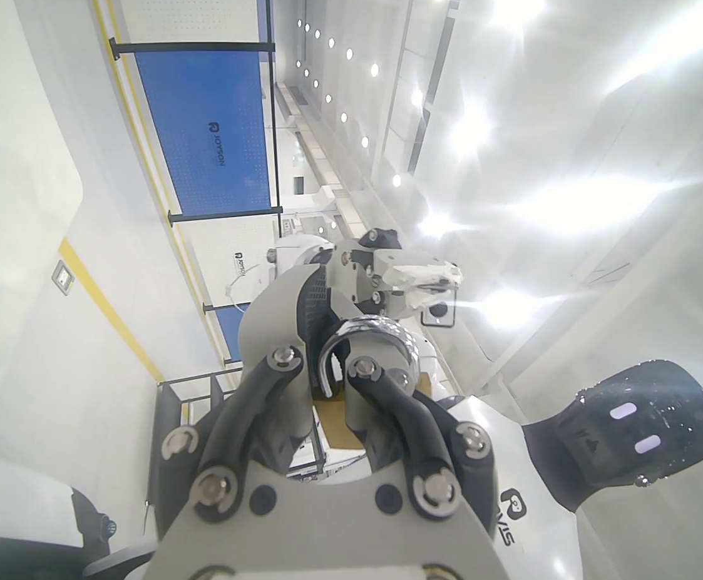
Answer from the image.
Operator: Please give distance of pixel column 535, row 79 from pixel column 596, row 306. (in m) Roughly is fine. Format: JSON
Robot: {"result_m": 2.4}
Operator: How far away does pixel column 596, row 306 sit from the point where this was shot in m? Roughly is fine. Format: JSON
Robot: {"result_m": 2.9}
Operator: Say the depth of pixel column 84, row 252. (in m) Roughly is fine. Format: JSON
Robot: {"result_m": 1.4}
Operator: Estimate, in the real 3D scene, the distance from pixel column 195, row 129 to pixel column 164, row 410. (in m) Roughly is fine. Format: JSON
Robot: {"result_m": 2.3}
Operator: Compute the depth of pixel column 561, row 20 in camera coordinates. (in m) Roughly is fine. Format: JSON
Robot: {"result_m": 2.7}
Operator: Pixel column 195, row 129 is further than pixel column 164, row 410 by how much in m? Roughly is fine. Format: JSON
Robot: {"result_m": 0.5}
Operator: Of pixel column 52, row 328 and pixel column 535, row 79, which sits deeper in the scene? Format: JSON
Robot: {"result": "pixel column 535, row 79"}
